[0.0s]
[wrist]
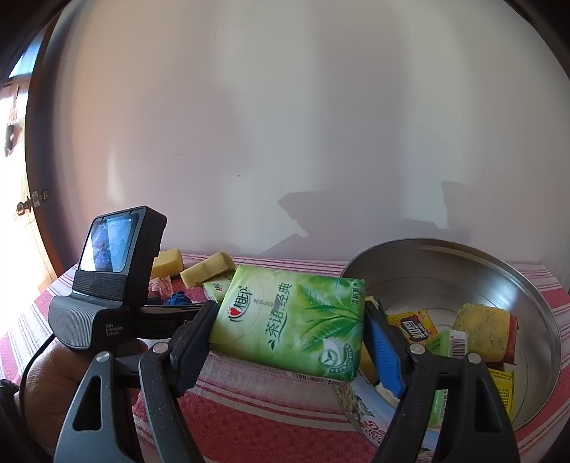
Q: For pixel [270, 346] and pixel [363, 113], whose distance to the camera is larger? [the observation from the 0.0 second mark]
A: pixel [363, 113]
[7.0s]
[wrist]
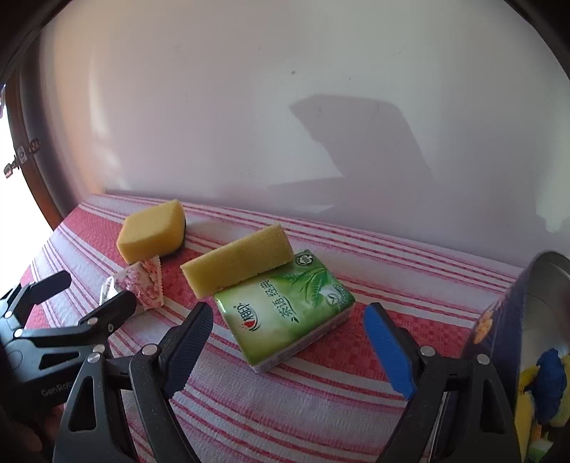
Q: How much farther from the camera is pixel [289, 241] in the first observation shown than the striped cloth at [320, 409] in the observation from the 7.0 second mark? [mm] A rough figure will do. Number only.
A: 286
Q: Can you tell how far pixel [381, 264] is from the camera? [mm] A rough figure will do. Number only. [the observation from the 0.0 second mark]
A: 282
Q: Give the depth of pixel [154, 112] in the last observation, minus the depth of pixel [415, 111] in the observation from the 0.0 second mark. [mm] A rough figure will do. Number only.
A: -49
